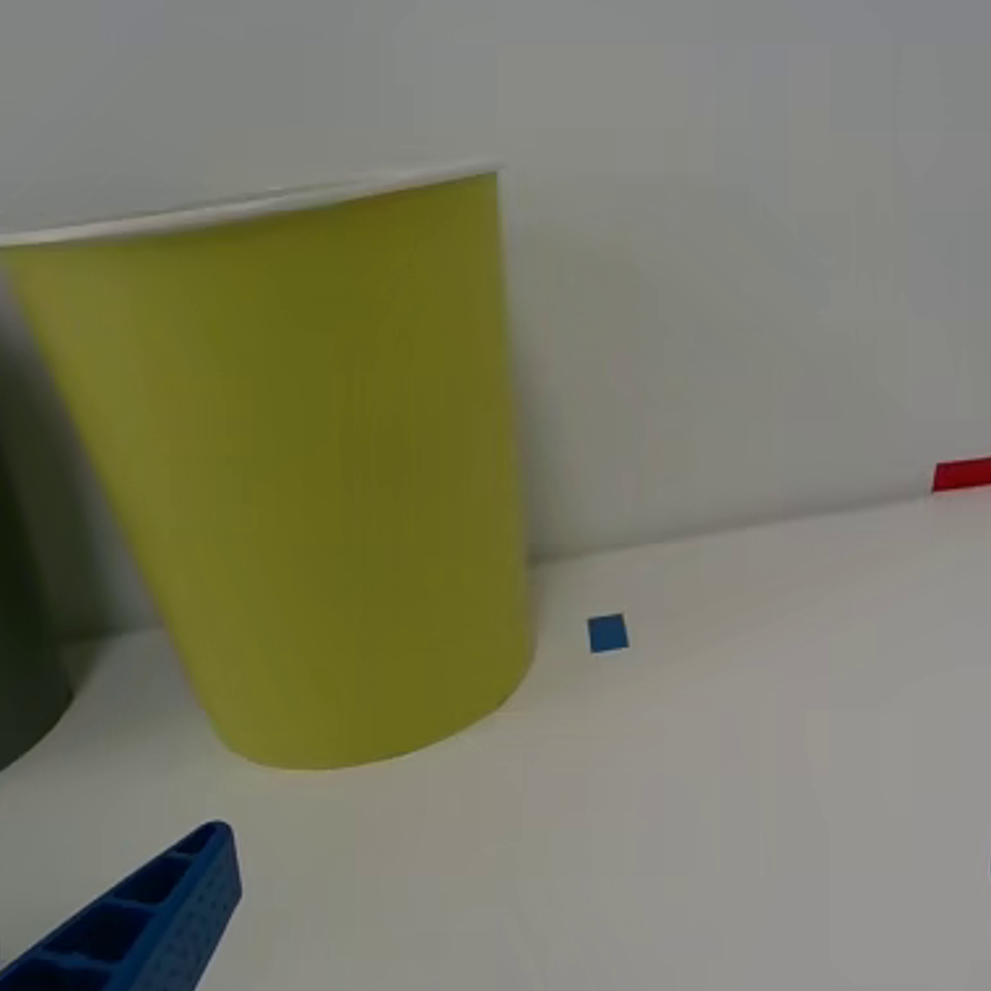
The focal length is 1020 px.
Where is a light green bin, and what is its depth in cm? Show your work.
Location: (310, 492)
Endpoints: (115, 509), (516, 451)
Size in pixels = √((516 − 115)² + (509 − 451)²) = 405 px
Physical size ≈ 16.3 cm
Depth = focal length × physical size / size in pixels = 1020 × 16.3 / 405 = 41.1 cm
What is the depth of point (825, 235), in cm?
55.6
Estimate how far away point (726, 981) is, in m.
0.304
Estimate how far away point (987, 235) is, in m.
0.567
